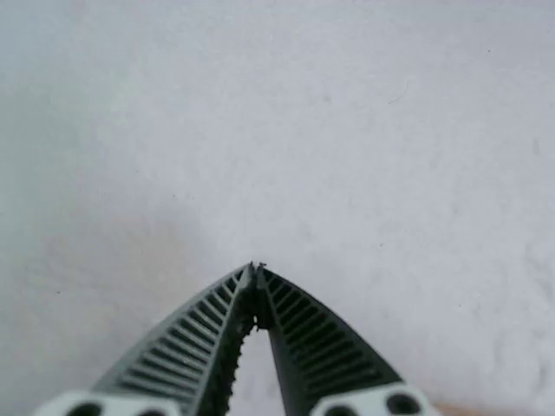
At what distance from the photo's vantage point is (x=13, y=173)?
185 millimetres

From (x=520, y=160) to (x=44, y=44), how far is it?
264 mm

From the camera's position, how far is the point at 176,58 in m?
0.215

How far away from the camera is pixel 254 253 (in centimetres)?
18.2

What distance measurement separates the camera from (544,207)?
20.4 centimetres

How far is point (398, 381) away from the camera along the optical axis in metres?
0.081

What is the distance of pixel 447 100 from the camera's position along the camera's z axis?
22.1 centimetres

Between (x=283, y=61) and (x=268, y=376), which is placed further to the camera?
(x=283, y=61)

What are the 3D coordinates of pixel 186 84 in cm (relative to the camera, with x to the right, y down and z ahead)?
(-4.8, -6.6, 21.0)

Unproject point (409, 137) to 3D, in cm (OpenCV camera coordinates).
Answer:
(7.1, -3.8, 21.1)

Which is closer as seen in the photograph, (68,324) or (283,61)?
(68,324)

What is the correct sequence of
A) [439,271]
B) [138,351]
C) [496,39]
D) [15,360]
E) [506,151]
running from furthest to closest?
[496,39], [506,151], [439,271], [15,360], [138,351]

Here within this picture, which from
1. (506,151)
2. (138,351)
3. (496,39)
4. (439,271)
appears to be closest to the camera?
(138,351)

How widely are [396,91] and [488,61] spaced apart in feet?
0.210

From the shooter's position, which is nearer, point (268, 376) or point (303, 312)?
point (303, 312)

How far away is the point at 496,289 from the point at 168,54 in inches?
8.13

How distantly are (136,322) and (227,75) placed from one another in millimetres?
134

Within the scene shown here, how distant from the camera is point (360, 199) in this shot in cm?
19.6

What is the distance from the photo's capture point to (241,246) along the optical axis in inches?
7.20

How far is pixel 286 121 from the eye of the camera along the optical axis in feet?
0.681

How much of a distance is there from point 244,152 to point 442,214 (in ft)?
0.345

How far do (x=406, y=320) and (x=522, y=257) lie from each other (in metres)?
0.069

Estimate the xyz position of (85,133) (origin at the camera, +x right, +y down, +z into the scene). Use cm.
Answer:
(-9.5, -3.7, 19.5)
